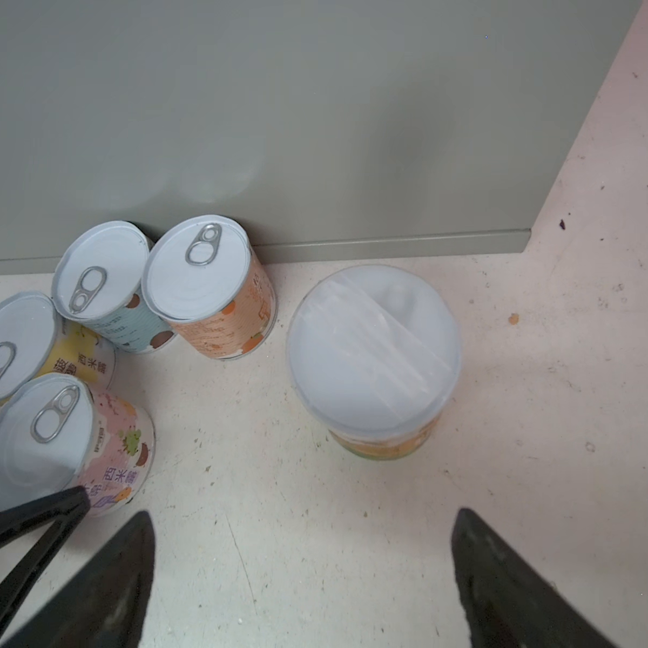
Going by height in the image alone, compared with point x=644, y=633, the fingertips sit higher.
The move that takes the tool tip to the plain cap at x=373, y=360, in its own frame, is 0.034 m right, 0.005 m up and 0.068 m forward.
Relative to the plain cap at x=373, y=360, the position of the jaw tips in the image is lower.
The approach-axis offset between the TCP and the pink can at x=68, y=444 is 0.093 m.
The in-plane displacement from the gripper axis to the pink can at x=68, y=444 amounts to 0.126 m left and 0.062 m down.
